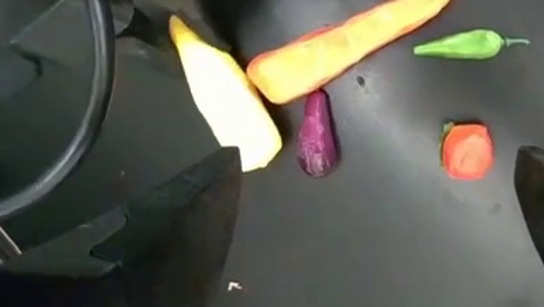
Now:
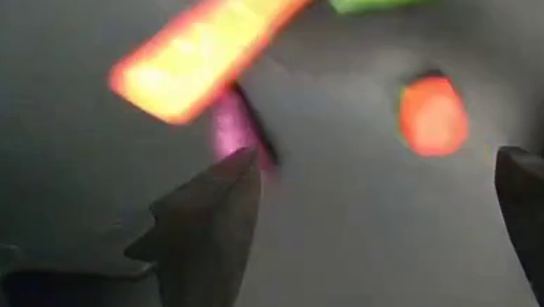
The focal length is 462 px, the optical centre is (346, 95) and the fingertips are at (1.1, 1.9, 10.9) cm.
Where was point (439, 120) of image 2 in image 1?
[472, 153]
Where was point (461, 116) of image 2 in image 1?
[490, 154]
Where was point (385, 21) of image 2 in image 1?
[447, 70]
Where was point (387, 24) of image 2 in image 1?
[448, 72]
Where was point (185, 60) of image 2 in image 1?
[302, 61]
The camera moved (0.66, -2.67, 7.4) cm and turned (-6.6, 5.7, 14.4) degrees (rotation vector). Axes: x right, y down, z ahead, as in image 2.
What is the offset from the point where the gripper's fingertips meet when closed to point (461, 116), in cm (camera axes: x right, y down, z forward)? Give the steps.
Same point in image 1: (490, 154)
Lens distortion: small
Corrected for the turn = (490, 154) rotated by (6.6, -5.7, -14.4) degrees = (444, 69)
Disparity in y = 69 − 116 = -47 px
Pixels from centre = 69 − 95 = -26 px
Depth = (focal length × move down − pixels from centre × move ahead) ÷ disparity = (462 × (-2.67) − (-26) × 7.4) ÷ (-47) = (-1233.54 − (-192.4)) ÷ (-47) = -1041.14 ÷ (-47) = 22.2 cm
Right of the camera = (x − centre x) × depth ÷ focal length = (461 − 346) × 22.2 ÷ 462 = 5.5 cm
Down from the camera = (y − centre y) × depth ÷ focal length = (116 − 95) × 22.2 ÷ 462 = 1.0 cm
From the fingertips = (right, down, depth) − fingertips = (5.5, 1.0, 22.2) − (1.1, 1.9, 10.9) = (4.4, -0.9, 11.3) cm
Between the fingers? no
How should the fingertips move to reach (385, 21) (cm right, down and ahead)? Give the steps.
Same point in image 1: (447, 70)
Lens distortion: small
Corrected for the turn = (447, 70) rotated by (6.6, -5.7, -14.4) degrees = (385, -1)
Disparity in y = -1 − 21 = -22 px
Pixels from centre = -1 − 95 = -96 px
Depth = (focal length × move down − pixels from centre × move ahead) ÷ disparity = (462 × (-2.67) − (-96) × 7.4) ÷ (-22) = (-1233.54 − (-710.4)) ÷ (-22) = -523.14 ÷ (-22) = 23.8 cm
Right of the camera = (x − centre x) × depth ÷ focal length = (385 − 346) × 23.8 ÷ 462 = 2.0 cm
Down from the camera = (y − centre y) × depth ÷ focal length = (21 − 95) × 23.8 ÷ 462 = -3.8 cm
From the fingertips = (right, down, depth) − fingertips = (2.0, -3.8, 23.8) − (1.1, 1.9, 10.9) = (0.9, -5.7, 12.9) cm
Between the fingers? no
